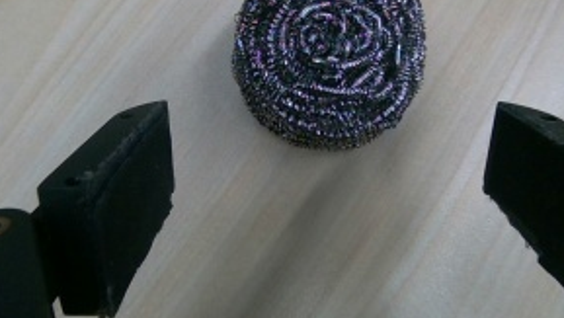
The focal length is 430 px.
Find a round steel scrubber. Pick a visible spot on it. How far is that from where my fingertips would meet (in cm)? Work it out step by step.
Where the fingertips would meet: at (329, 127), depth ≈ 11.4 cm
Round steel scrubber: at (328, 55), depth ≈ 11.4 cm
Forward = object depth − fingertip depth = 11.4 − 11.4 = 0.0 cm
Right of the fingertips ≈ 0.0 cm
Down from the fingertips ≈ -1.9 cm
Straight-line distance = √(forward² + right² + down²) = √(0.0² + 0.0² + (-1.9)²) = 1.9 cm
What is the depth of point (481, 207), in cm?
14.4
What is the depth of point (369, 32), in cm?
11.6
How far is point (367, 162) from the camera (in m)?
0.148
